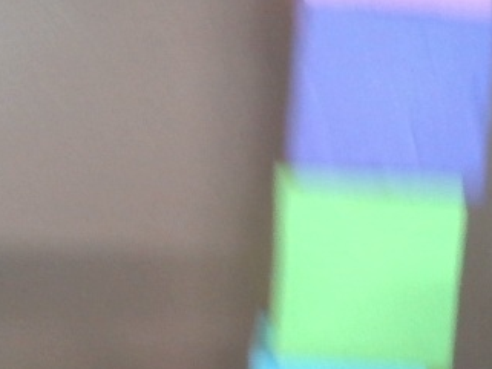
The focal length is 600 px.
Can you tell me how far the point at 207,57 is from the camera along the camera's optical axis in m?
0.25

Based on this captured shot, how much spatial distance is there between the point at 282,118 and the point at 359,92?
0.212 ft

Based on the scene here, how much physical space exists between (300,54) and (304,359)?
0.10m

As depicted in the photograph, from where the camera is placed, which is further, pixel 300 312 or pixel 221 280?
pixel 221 280

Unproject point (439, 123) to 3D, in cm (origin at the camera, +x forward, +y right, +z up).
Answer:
(18.4, 5.9, 1.9)

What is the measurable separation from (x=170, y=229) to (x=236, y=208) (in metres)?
0.03

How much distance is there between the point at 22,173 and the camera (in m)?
0.26

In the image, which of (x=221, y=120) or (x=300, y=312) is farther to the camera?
(x=221, y=120)

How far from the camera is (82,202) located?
10.09 inches

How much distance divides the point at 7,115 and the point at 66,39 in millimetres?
41

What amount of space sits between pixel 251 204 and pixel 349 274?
2.87 inches

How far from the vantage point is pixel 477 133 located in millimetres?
183

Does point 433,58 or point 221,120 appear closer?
point 433,58

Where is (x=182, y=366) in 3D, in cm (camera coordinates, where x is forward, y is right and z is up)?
(25.5, -2.8, -8.0)

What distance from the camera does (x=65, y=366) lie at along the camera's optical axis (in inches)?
10.20

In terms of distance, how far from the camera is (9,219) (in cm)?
25.9

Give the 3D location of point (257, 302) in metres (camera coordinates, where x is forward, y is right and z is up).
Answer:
(0.251, 0.005, -0.051)

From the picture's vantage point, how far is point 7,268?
26.0 centimetres

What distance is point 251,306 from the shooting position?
25.1 cm

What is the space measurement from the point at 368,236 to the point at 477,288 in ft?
0.28

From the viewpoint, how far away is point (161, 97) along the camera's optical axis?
25.2 centimetres
